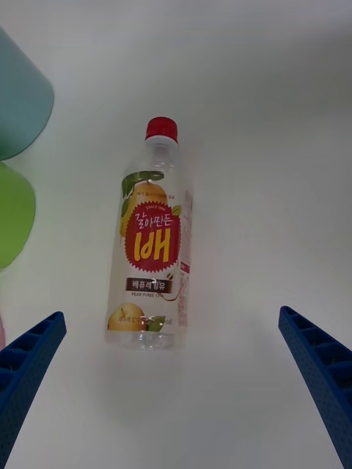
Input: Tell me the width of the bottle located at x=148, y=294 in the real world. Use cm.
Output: 6
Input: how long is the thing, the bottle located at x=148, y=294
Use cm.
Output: 20
